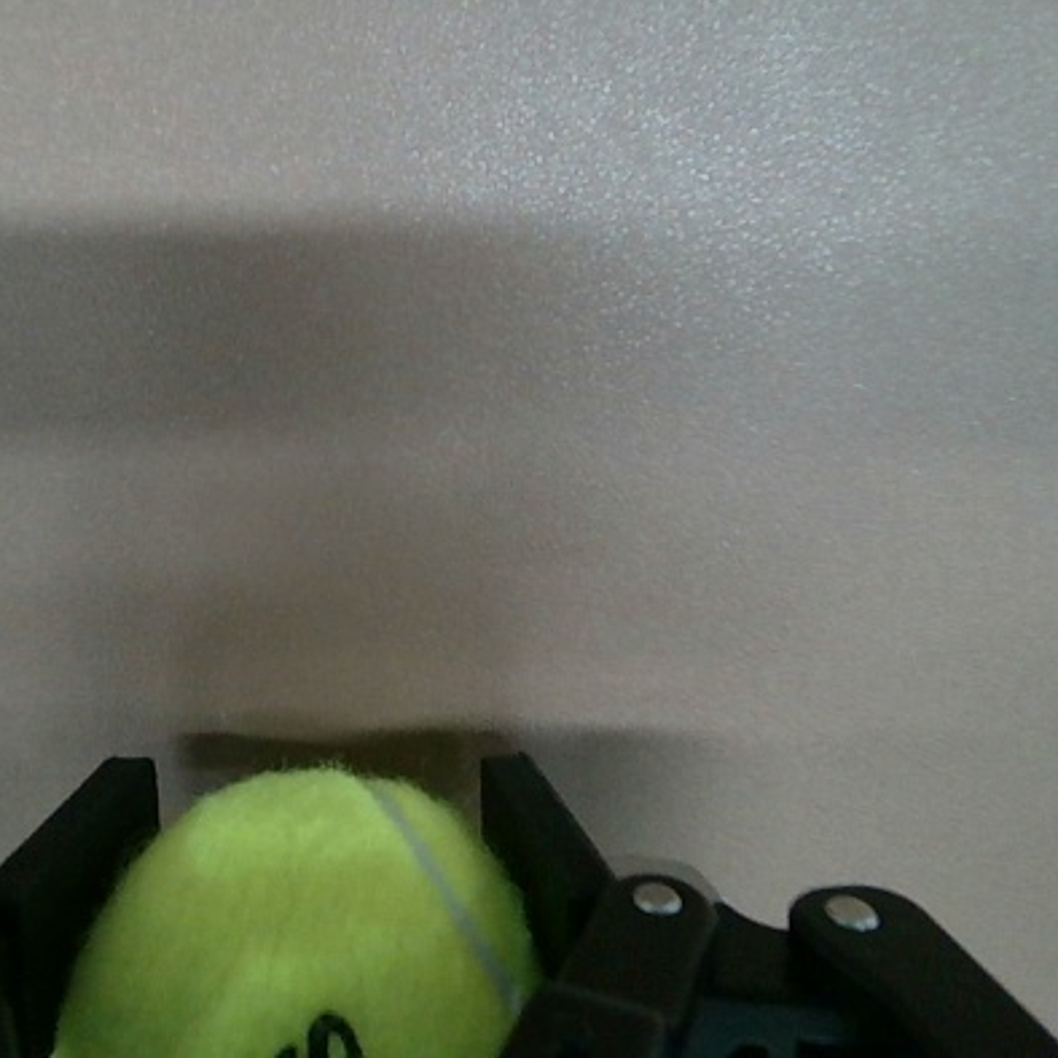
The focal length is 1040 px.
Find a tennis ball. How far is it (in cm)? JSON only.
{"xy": [304, 922], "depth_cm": 11.4}
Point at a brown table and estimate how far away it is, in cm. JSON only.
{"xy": [382, 122], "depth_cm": 13.4}
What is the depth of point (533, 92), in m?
0.132
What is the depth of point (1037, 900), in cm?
15.0
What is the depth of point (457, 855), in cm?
12.5
